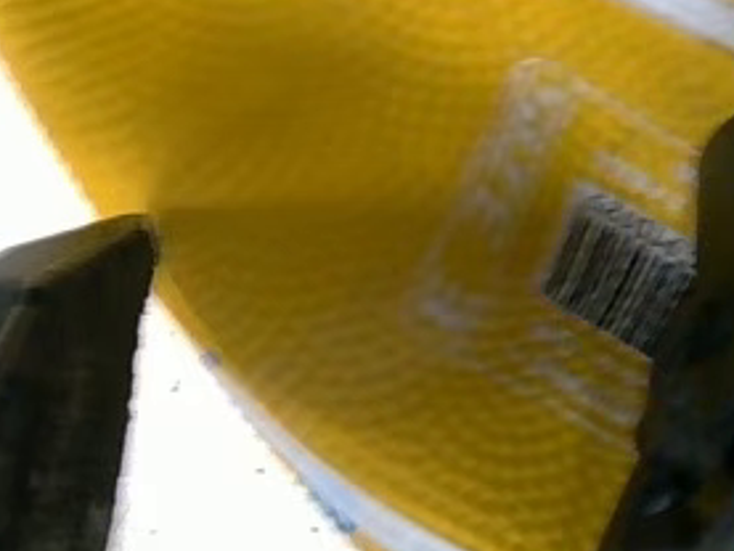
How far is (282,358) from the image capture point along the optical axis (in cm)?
10.8

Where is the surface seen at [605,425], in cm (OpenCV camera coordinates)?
(2.3, 1.4, 10.2)

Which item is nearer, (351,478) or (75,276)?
(75,276)

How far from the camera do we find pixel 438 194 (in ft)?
0.337

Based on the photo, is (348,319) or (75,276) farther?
(348,319)

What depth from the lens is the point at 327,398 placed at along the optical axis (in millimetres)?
107

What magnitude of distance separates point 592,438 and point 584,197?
2.3cm

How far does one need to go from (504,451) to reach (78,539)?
42 millimetres

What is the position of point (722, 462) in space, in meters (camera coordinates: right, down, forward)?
(0.024, 0.013, 0.071)

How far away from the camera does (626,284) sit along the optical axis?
0.329 feet

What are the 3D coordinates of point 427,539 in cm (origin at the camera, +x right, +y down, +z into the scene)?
(0.6, 2.6, 10.5)

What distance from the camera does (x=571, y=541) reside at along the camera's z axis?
102 millimetres

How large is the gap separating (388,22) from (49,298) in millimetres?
43

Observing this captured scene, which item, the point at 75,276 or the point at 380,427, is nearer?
the point at 75,276

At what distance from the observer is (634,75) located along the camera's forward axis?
0.317ft

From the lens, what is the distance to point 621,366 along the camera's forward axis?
101 millimetres

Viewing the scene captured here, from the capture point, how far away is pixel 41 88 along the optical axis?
10.7 cm

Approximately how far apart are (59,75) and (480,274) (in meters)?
0.048

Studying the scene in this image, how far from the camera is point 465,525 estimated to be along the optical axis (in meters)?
0.104

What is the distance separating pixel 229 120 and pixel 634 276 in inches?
1.69

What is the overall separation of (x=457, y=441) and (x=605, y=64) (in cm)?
3.9
